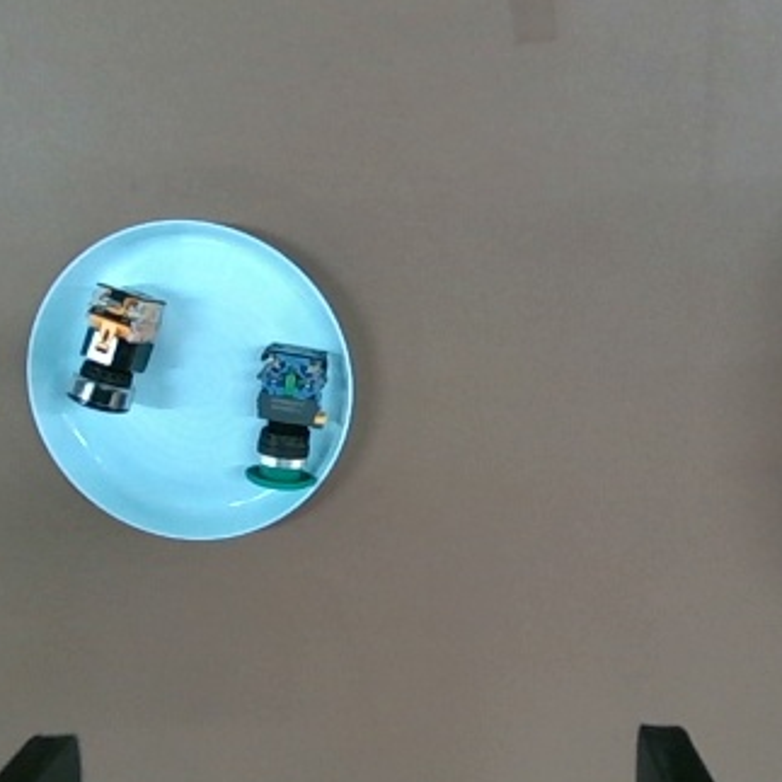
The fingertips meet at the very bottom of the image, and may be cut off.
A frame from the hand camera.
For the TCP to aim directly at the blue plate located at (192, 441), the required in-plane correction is 12.5 cm to the left and 0.0 cm up.
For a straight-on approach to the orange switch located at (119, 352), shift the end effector 15.3 cm to the left and 5.4 cm up.
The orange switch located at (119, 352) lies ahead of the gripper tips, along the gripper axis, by 34.2 cm.
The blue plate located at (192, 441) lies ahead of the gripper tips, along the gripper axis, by 38.3 cm.
